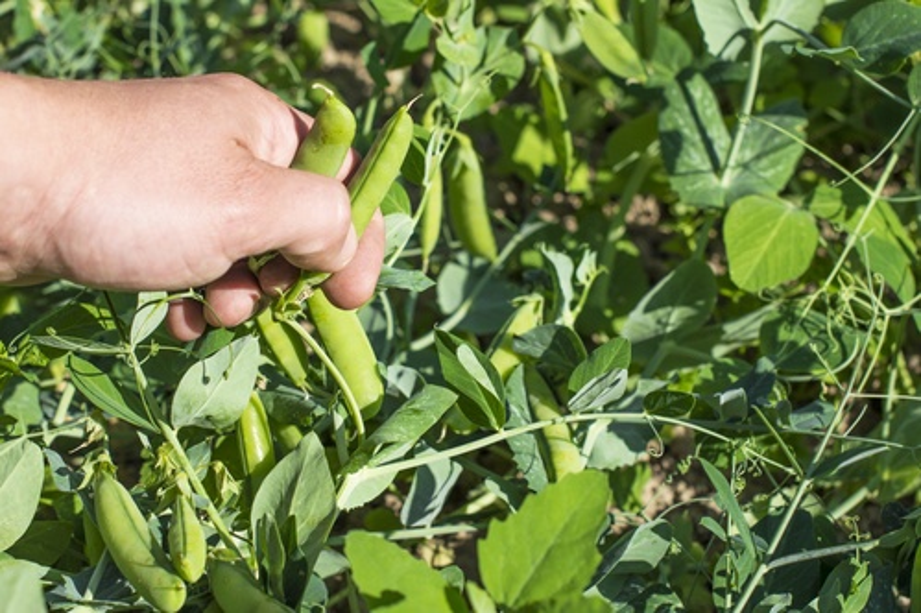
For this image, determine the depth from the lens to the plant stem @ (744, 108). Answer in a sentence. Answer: The camera sees the plant stem @ (744, 108) at a depth of 33.8 in.
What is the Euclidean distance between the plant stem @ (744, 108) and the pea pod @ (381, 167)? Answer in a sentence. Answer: Taking depth into account, the plant stem @ (744, 108) and the pea pod @ (381, 167) are 8.5 in apart.
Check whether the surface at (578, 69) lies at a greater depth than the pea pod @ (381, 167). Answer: yes
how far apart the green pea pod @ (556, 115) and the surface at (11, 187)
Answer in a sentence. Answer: The Euclidean distance from the green pea pod @ (556, 115) to the surface at (11, 187) measures 12.0 in.
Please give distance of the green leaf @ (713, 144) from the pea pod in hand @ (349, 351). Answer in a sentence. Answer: The pea pod in hand @ (349, 351) lies at a distance from the green leaf @ (713, 144) of about 9.0 in.
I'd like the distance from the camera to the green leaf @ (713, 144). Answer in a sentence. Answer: Relative to the camera, the green leaf @ (713, 144) sits at a depth of 34.7 in.
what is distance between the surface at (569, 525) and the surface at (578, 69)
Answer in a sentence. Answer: A straight line from the surface at (569, 525) to the surface at (578, 69) would be 16.7 in long.
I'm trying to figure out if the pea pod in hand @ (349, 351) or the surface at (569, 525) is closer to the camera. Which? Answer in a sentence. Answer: Between the pea pod in hand @ (349, 351) and the surface at (569, 525), the one more in the foreground is the surface at (569, 525).
